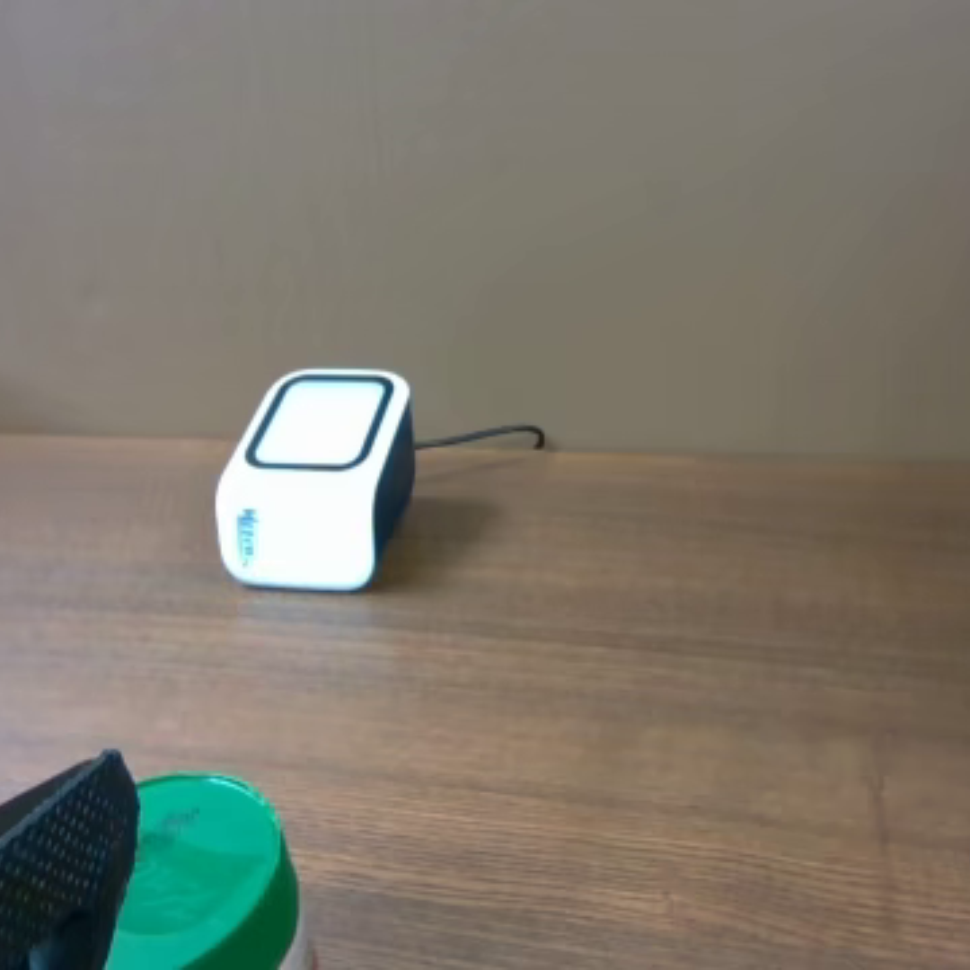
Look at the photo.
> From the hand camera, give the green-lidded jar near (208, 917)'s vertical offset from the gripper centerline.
down: 105 mm
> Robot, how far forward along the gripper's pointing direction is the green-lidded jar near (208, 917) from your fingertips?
70 mm
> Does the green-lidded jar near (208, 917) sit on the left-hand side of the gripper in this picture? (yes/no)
yes
